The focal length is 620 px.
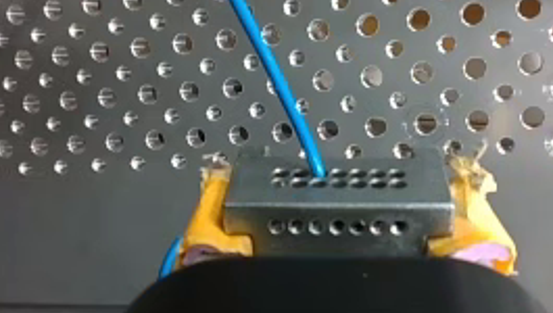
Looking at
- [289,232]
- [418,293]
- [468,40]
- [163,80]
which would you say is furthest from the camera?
[163,80]

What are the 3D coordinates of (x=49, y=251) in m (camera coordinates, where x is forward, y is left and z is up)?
(0.315, 0.109, -0.046)

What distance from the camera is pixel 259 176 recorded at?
126 mm

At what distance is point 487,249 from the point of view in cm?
11.4

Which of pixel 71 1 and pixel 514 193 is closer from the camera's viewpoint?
pixel 514 193

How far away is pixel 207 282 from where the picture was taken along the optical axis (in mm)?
85

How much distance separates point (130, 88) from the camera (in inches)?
11.11

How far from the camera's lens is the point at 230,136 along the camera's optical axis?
0.271m

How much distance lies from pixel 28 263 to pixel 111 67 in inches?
4.36

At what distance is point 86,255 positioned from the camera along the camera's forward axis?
308 mm

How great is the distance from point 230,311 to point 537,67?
18.5 cm

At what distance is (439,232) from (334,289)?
41 millimetres

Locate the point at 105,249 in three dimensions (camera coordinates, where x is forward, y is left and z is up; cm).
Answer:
(30.4, 8.0, -4.4)

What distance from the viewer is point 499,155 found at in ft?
0.768

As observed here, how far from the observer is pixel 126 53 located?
0.279m

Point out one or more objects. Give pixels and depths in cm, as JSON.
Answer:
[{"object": "connector", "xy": [334, 211], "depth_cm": 11.7}]

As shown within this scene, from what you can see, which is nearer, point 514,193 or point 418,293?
point 418,293

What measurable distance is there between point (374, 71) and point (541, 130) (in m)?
0.068
